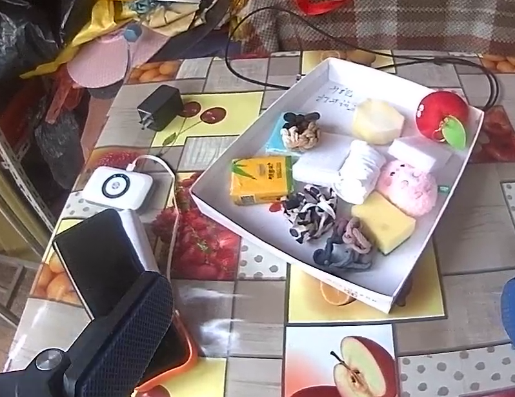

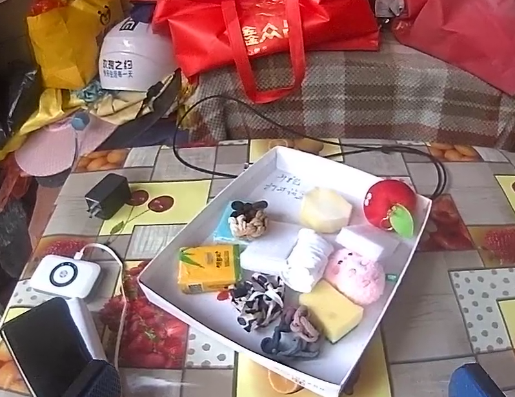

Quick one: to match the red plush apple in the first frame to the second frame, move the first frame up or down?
Down
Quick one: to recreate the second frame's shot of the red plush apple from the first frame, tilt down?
No
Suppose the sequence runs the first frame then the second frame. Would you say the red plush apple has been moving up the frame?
No
